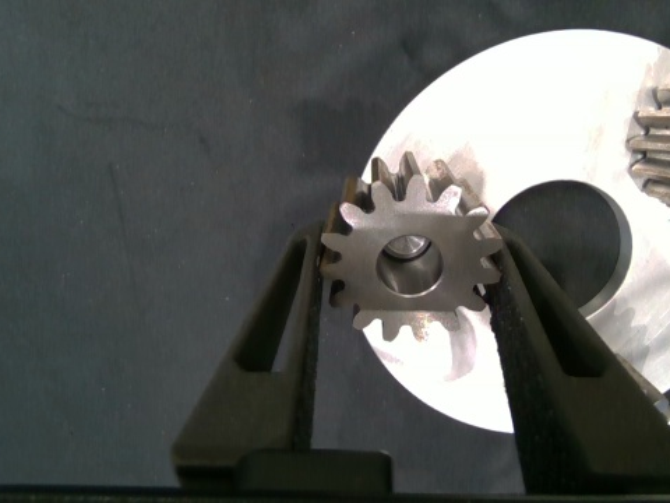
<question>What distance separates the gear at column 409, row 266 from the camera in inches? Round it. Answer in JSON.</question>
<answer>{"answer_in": 5}</answer>
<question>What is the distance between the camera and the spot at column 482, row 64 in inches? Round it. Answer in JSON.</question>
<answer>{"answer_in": 5}</answer>
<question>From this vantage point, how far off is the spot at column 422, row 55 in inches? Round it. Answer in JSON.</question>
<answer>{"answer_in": 5}</answer>
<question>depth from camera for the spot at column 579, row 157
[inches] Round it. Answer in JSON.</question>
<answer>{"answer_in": 5}</answer>
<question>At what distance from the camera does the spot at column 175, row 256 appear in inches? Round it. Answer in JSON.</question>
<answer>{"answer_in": 6}</answer>
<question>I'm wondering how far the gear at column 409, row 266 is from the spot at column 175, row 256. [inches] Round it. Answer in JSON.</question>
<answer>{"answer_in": 3}</answer>
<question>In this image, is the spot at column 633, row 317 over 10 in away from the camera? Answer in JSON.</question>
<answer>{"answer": false}</answer>
